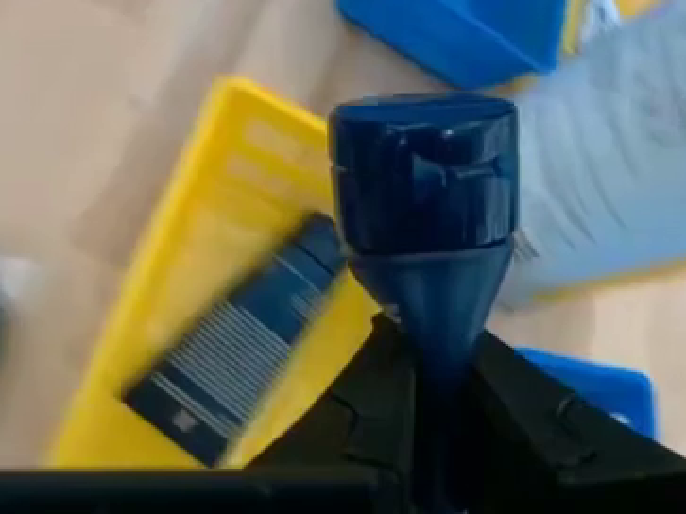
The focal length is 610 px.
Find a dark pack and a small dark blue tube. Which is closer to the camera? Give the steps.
Dark pack: pixel (240, 348), depth ≈ 22.9 cm
Small dark blue tube: pixel (424, 206), depth ≈ 8.2 cm
Compare the depths: 8.2 < 22.9
Closer: small dark blue tube
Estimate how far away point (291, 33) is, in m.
0.299
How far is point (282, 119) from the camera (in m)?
0.220
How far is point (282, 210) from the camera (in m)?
0.263
